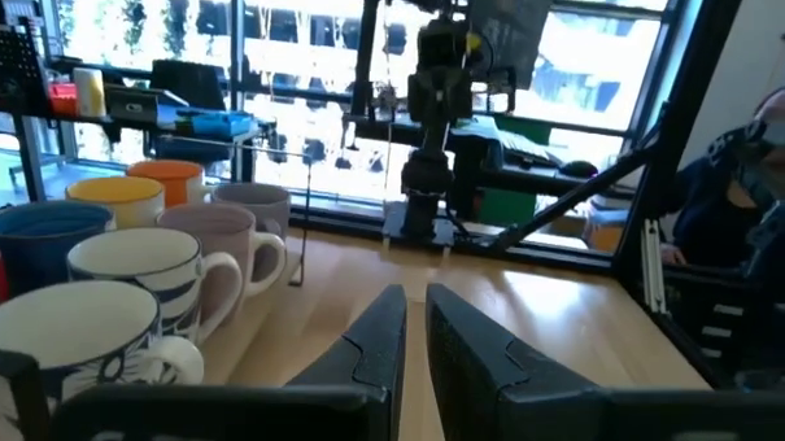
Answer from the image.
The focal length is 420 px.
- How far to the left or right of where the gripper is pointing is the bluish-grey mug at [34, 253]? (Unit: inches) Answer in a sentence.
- The left-right offset of the bluish-grey mug at [34, 253] with respect to the end effector is 10.4 in left.
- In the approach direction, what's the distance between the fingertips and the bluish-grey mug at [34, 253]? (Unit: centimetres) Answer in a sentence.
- Looking down the gripper's axis, the fingertips are behind the bluish-grey mug at [34, 253] by 18.6 cm.
